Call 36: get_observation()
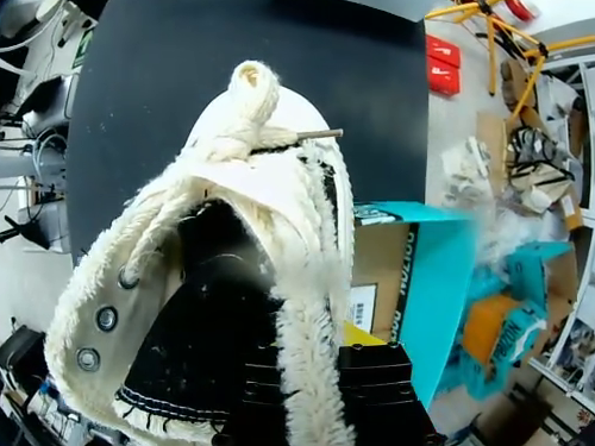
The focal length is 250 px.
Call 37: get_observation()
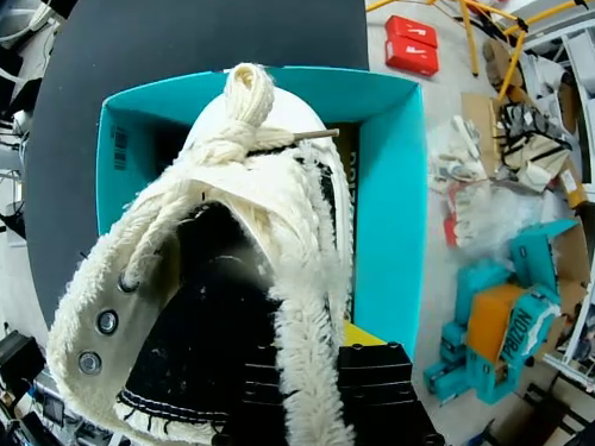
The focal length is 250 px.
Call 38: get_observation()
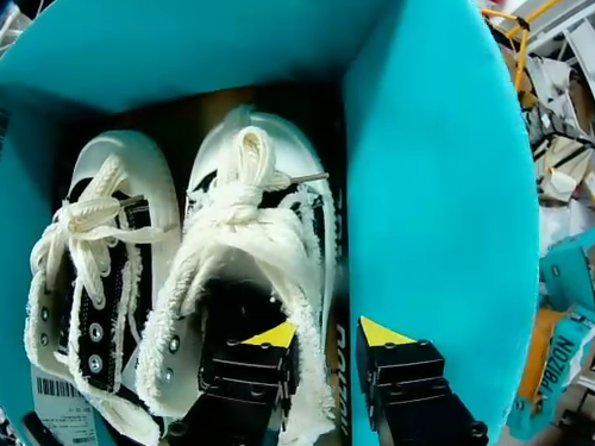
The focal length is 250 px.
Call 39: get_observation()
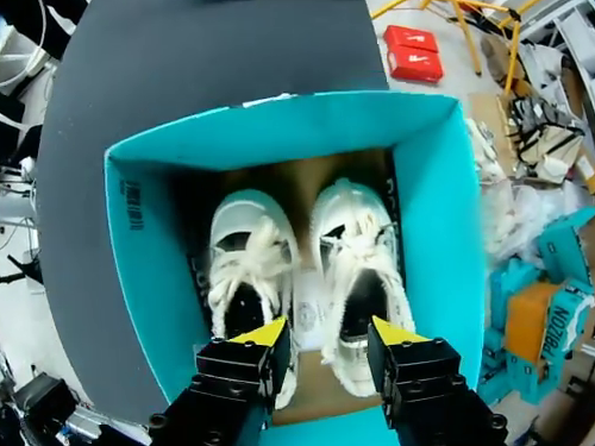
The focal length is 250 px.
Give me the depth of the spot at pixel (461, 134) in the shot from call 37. About 109.9 cm from the camera.
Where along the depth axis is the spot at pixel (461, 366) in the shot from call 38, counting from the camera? Depth: 6.4 cm.
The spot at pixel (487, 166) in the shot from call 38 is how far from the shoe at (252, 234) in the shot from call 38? Just about 8.9 cm.
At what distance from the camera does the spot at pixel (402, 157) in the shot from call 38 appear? Maybe 10.4 cm.
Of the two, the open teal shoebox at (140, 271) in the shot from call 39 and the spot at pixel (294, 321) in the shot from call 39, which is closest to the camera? That would be the open teal shoebox at (140, 271) in the shot from call 39.
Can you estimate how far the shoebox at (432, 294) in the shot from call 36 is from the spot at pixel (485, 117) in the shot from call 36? Estimated: 146.8 cm.
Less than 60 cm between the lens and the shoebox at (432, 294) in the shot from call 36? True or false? true
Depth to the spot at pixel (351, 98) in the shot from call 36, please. Maybe 36.6 cm.
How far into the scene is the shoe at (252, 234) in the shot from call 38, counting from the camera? The camera is 10.3 cm from the shoe at (252, 234) in the shot from call 38.
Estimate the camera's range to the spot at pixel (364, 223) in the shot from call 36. Close to 23.8 cm.
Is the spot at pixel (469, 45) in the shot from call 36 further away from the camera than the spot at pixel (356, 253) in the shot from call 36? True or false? true
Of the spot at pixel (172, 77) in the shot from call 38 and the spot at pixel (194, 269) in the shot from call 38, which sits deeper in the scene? The spot at pixel (172, 77) in the shot from call 38 lies farther out.
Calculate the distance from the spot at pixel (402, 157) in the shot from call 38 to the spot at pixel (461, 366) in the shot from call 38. Around 9.1 cm.
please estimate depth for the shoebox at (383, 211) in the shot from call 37 The depth is 25.9 cm.
